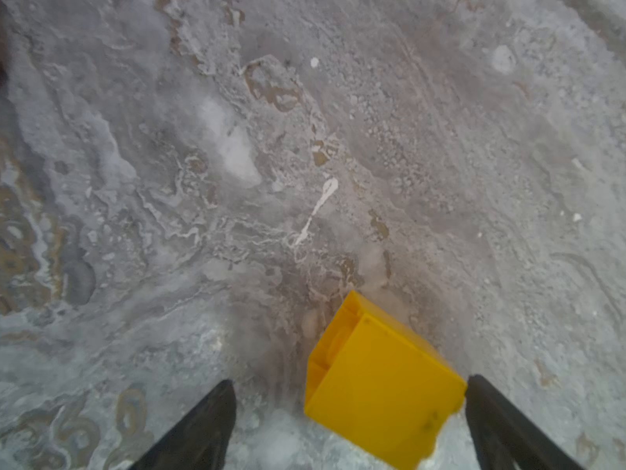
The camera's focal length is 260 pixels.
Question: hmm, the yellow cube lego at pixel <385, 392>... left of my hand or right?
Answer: right

